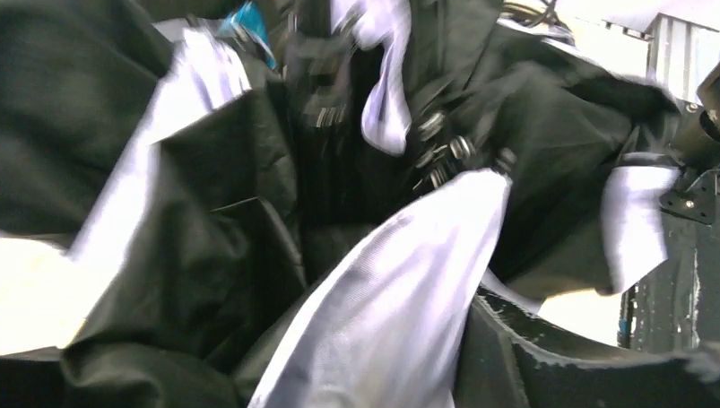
closer one (the spot at pixel (186,325), the spot at pixel (91,350)) ... spot at pixel (91,350)
deeper of the spot at pixel (637,347) and the spot at pixel (470,328) ... spot at pixel (637,347)
the spot at pixel (599,18) distance from viewpoint (m) ... 0.671
the spot at pixel (502,376) depth (m) ... 0.077
